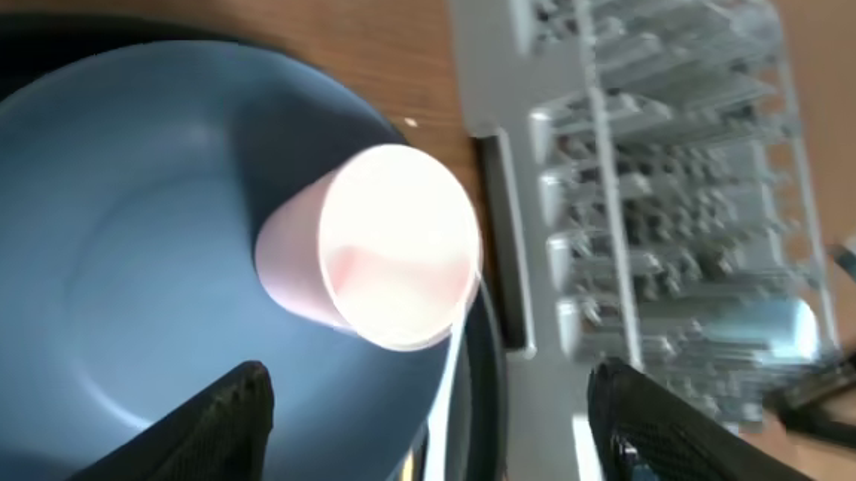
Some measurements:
- If we only count the gripper's forward direction, how far is the round dark-blue plate @ (x=101, y=243) from the fingertips? Reply in plain English.
- The fingertips would draw level with the round dark-blue plate @ (x=101, y=243) after a forward move of 0.096 m.
- For alignment with the round dark-blue plate @ (x=101, y=243), is a left correction of the hand required?
- Yes
